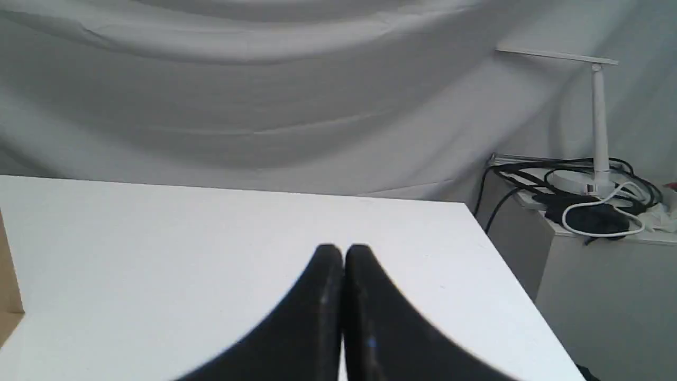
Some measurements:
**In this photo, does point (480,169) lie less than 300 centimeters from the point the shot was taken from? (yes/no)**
yes

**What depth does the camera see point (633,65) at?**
approximately 115.6 centimeters

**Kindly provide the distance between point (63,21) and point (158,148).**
approximately 31.7 centimeters

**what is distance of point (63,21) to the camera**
approximately 94.7 centimeters

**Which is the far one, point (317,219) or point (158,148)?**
point (158,148)

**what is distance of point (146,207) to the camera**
approximately 62.2 centimeters

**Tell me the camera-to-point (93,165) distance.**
approximately 109.7 centimeters

